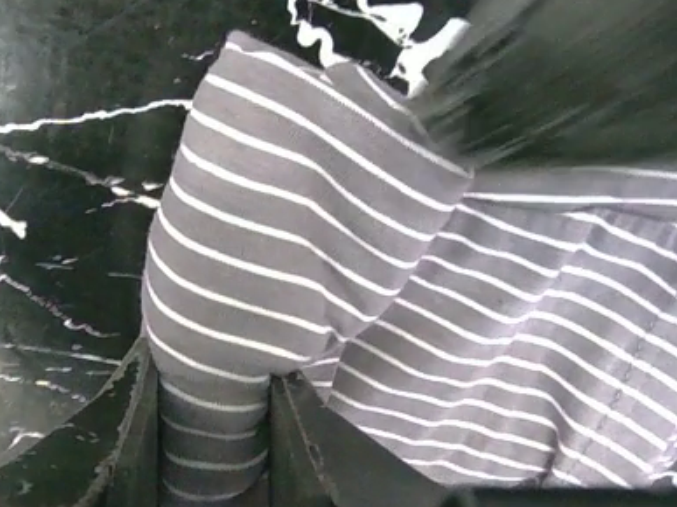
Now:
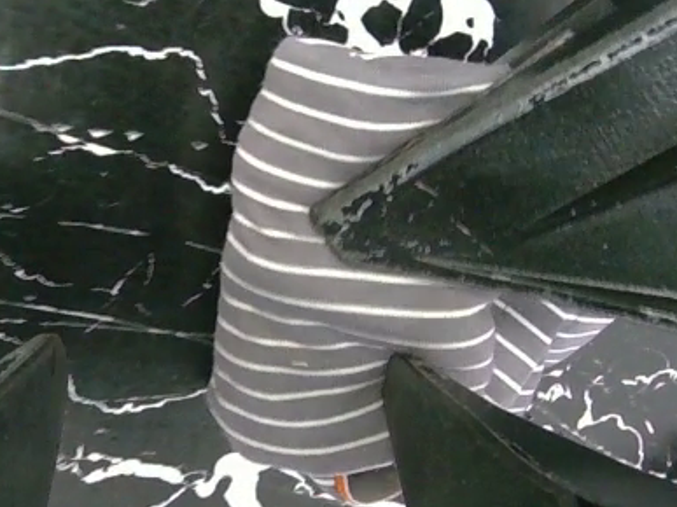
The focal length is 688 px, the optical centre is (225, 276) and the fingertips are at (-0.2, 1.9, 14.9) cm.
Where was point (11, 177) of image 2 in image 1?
[61, 229]
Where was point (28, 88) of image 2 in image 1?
[82, 141]
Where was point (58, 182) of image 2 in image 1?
[107, 234]
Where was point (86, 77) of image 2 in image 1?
[140, 131]
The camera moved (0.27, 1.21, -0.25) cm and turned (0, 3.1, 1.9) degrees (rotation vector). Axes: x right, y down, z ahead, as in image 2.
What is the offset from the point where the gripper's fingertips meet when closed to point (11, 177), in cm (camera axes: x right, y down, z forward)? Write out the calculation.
Match in image 1: (61, 229)
Lens distortion: small
Corrected for the turn = (61, 229) rotated by (0, -3.1, -1.9) degrees = (20, 234)
Parallax in y = 234 - 177 = 57 px
Pixels from centre = 234 - 276 = -42 px
Depth = (focal length · move down - pixels from centre · move ahead) / parallax = (688 · 1.21 - (-42) · (-0.25)) / 57 = (832.48 - 10.5) / 57 = 821.98 / 57 = 14.4 cm
Right of the camera = (x - centre x) · depth / focal length = (11 - 225) · 14.4 / 688 = -4.5 cm
Down from the camera = (y - centre y) · depth / focal length = (177 - 276) · 14.4 / 688 = -2.1 cm
Offset = (right, down, depth) - fingertips = (-4.5, -2.1, 14.4) - (-0.2, 1.9, 14.9) = (-4.3, -4.0, -0.5) cm
Is that point where the fingertips would close? no
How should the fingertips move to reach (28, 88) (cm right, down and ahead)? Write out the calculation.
Match in image 1: (82, 141)
Lens distortion: small
Corrected for the turn = (82, 141) rotated by (0, -3.1, -1.9) degrees = (38, 145)
Parallax in y = 145 - 88 = 57 px
Pixels from centre = 145 - 276 = -131 px
Depth = (focal length · move down - pixels from centre · move ahead) / parallax = (688 · 1.21 - (-131) · (-0.25)) / 57 = (832.48 - 32.75) / 57 = 799.73 / 57 = 14.0 cm
Right of the camera = (x - centre x) · depth / focal length = (28 - 225) · 14.0 / 688 = -4.0 cm
Down from the camera = (y - centre y) · depth / focal length = (88 - 276) · 14.0 / 688 = -3.8 cm
Offset = (right, down, depth) - fingertips = (-4.0, -3.8, 14.0) - (-0.2, 1.9, 14.9) = (-3.8, -5.7, -0.9) cm
Is that point where the fingertips would close? no
